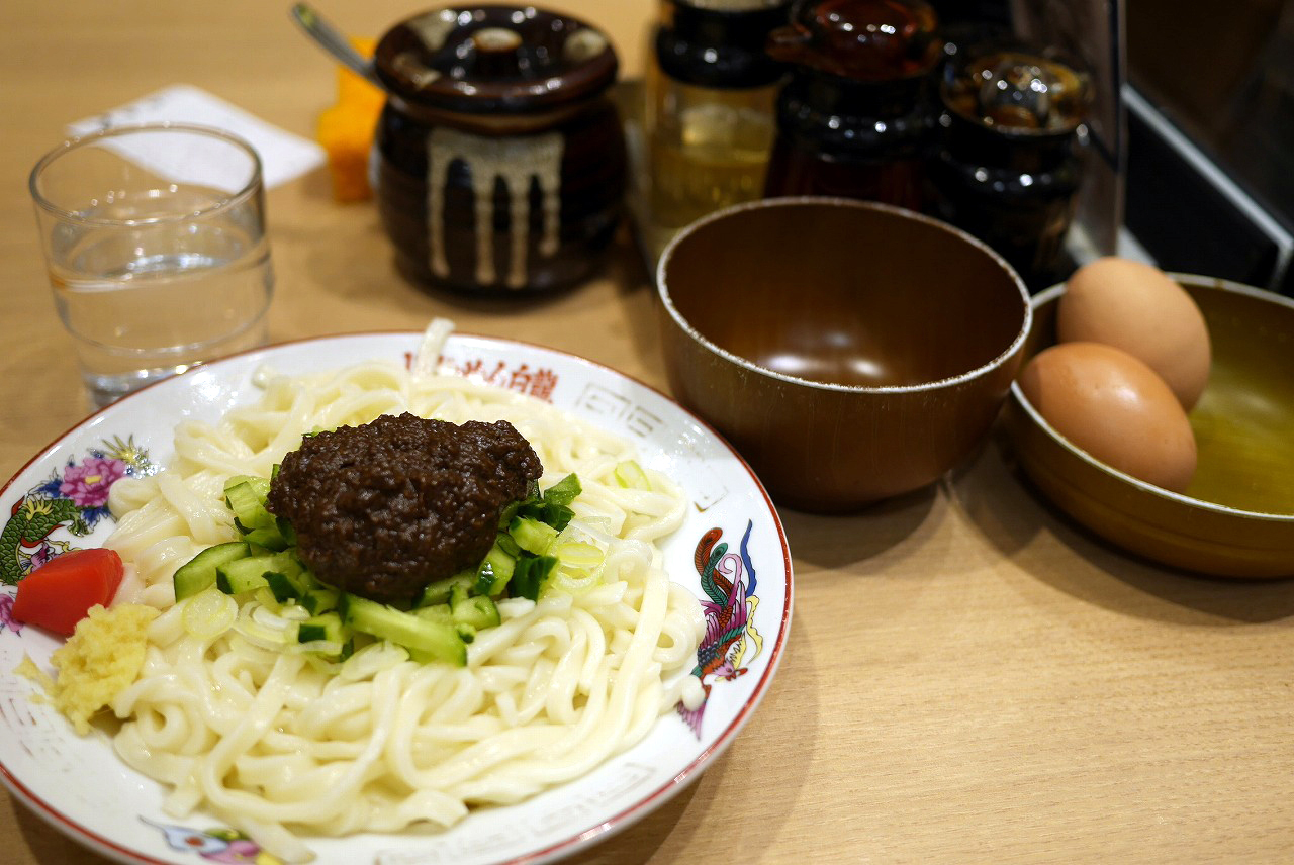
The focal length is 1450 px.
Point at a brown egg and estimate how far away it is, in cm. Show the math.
Pixel: (1113, 410)
Edge pixels: (1035, 356), (1195, 468)
Apparent size = √((1195 − 1035)² + (468 − 356)²) = 195 px
Actual size ≈ 5.9 cm
Distance = focal length × actual size / apparent size = 1450 × 5.9 / 195 = 43.9 cm
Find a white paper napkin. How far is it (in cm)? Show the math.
Pixel: (217, 115)
Edge pixels: (73, 123), (327, 157)
Apparent size = √((327 − 73)² + (157 − 123)²) = 256 px
Actual size ≈ 11.0 cm
Distance = focal length × actual size / apparent size = 1450 × 11.0 / 256 = 62.3 cm
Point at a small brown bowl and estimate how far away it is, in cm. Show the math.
Pixel: (841, 343)
Edge pixels: (663, 304), (1010, 382)
Apparent size = √((1010 − 663)² + (382 − 304)²) = 356 px
Actual size ≈ 11.6 cm
Distance = focal length × actual size / apparent size = 1450 × 11.6 / 356 = 47.2 cm
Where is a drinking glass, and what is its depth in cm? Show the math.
Pixel: (154, 250)
Edge pixels: (149, 125), (157, 379)
Apparent size = √((157 − 149)² + (379 − 125)²) = 254 px
Actual size ≈ 8.3 cm
Distance = focal length × actual size / apparent size = 1450 × 8.3 / 254 = 47.4 cm
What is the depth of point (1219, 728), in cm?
40.2
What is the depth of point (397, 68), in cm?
48.7
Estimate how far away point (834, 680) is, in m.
0.408
